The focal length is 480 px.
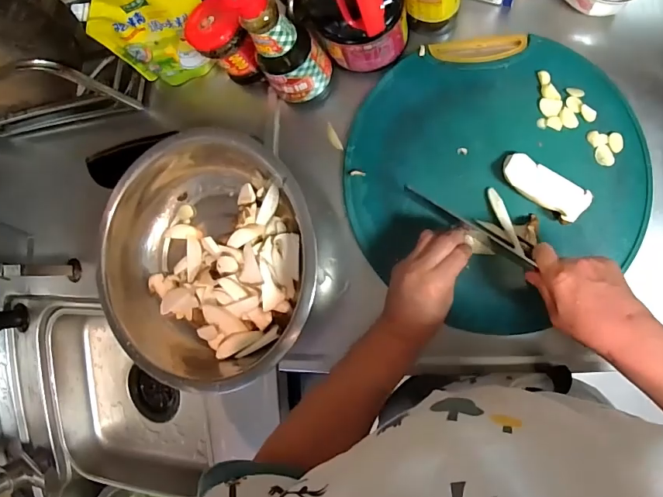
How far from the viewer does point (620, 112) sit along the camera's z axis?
472 mm

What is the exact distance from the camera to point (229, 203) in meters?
0.582

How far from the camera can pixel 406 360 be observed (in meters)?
0.456

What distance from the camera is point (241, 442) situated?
57.2cm

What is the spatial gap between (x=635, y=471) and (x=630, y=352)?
0.142 metres

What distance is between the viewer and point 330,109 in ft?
1.870

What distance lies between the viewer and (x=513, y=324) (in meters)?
0.502

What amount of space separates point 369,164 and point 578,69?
0.909 ft

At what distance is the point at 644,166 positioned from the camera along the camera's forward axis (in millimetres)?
468

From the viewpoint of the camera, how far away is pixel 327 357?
0.612 metres

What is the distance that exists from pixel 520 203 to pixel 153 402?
65.6 centimetres

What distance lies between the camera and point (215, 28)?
0.450 meters

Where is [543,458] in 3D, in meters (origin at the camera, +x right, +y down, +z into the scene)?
(0.123, 0.128, 0.246)

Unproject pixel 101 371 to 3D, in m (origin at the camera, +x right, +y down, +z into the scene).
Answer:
(-0.420, 0.210, 0.761)

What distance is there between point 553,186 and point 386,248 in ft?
0.652

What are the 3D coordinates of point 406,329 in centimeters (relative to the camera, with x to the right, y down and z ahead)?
(7.2, 7.8, 45.1)
